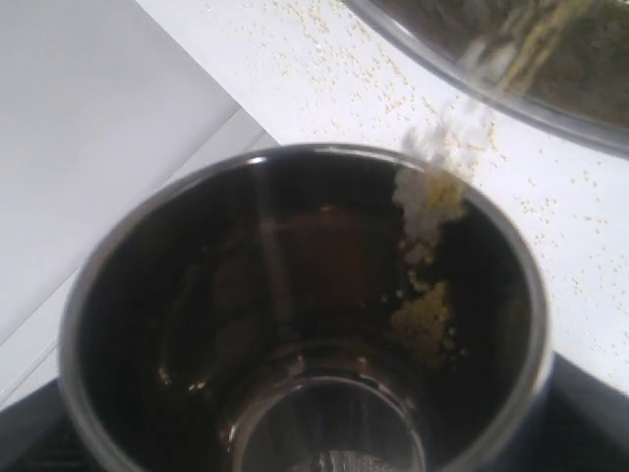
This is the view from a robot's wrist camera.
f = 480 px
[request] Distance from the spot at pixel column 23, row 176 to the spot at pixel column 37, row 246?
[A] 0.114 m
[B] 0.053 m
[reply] [A]
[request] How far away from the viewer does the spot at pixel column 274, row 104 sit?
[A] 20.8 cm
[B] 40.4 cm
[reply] [B]
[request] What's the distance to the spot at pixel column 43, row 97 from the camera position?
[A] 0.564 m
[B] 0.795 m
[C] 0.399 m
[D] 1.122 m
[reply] [B]
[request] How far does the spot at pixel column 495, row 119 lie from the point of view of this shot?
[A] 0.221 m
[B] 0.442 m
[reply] [A]
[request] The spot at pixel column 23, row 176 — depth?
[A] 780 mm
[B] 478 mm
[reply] [A]
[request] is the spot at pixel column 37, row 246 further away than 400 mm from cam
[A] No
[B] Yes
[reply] [B]
